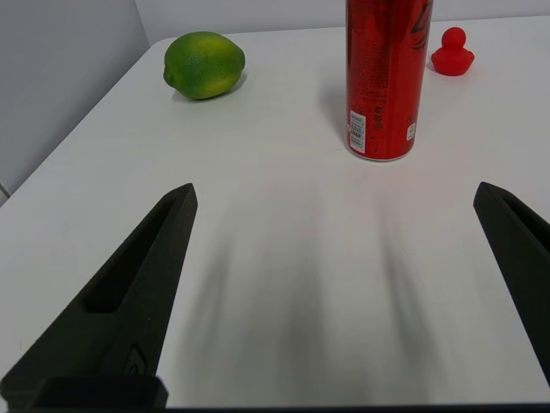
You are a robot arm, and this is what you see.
closest to cam between the surface at (161,44) and the surface at (168,182)?
A. the surface at (168,182) B. the surface at (161,44)
Answer: A
The can at (384,81) is how far from the surface at (157,267)?
A. 1.306 m B. 0.217 m C. 0.394 m D. 0.718 m
Answer: B
How much distance separates the camera from the surface at (157,267)?
A. 0.046 m B. 0.092 m C. 0.065 m
Answer: B
How far away does the can at (384,81) sit from the point where this was shot?
A. 0.146 m B. 0.434 m C. 0.252 m D. 0.085 m
Answer: C
Say the depth of the surface at (36,63).
A. 0.374 m B. 0.197 m C. 0.103 m
Answer: A
